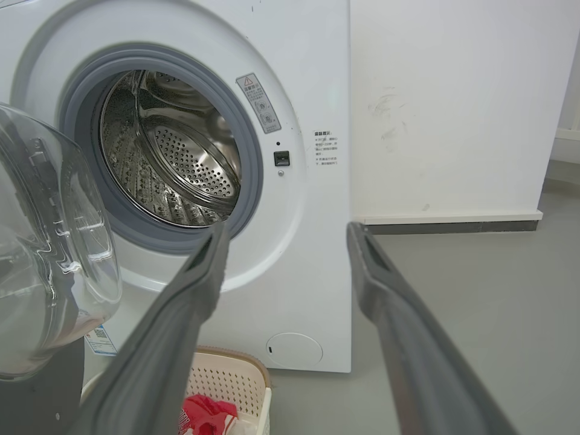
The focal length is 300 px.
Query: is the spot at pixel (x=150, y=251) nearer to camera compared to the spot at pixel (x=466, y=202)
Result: yes
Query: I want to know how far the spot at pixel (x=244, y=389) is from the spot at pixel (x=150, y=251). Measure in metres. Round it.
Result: 0.32 m
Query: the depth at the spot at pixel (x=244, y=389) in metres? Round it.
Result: 0.56 m
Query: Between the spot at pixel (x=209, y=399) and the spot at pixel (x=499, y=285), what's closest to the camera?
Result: the spot at pixel (x=209, y=399)
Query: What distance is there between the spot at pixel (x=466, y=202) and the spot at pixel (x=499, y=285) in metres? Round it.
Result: 0.31 m
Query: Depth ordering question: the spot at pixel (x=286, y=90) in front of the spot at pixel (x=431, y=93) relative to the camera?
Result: yes
